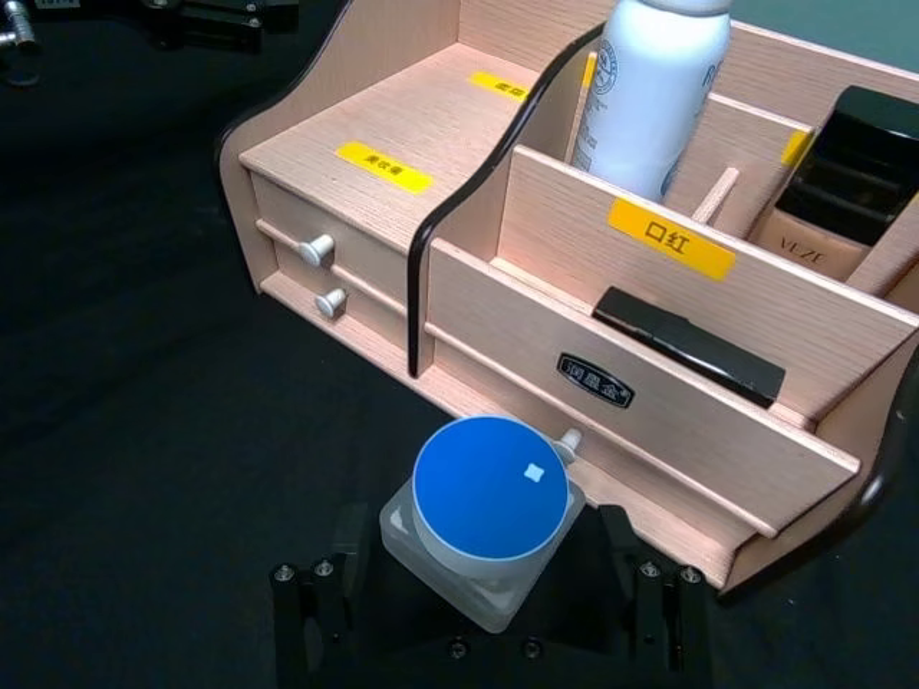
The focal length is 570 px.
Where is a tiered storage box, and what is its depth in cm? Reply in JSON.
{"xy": [418, 160], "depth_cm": 26.4}
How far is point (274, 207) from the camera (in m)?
0.270
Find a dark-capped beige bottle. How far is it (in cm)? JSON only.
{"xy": [847, 172], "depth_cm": 19.4}
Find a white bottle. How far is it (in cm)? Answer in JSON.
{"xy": [654, 86], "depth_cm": 19.8}
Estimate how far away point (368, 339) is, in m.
0.292
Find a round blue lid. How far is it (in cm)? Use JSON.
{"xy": [488, 503], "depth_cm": 18.8}
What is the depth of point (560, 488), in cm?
19.1
